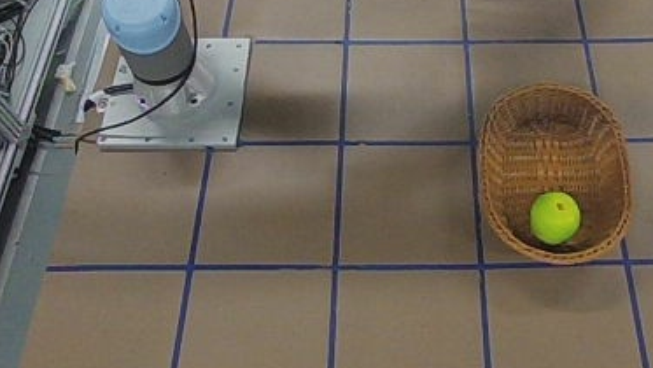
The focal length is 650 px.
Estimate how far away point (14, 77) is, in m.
2.07
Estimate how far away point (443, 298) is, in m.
1.04
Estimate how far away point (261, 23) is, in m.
1.32
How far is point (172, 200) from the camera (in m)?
1.12
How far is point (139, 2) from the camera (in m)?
1.03
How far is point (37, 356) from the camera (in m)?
0.99
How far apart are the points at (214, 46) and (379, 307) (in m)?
0.62
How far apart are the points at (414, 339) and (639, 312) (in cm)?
35.9
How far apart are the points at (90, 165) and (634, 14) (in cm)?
109.5
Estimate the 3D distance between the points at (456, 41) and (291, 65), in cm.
33.2
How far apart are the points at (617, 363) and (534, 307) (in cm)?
14.5
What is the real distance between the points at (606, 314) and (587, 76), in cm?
47.3
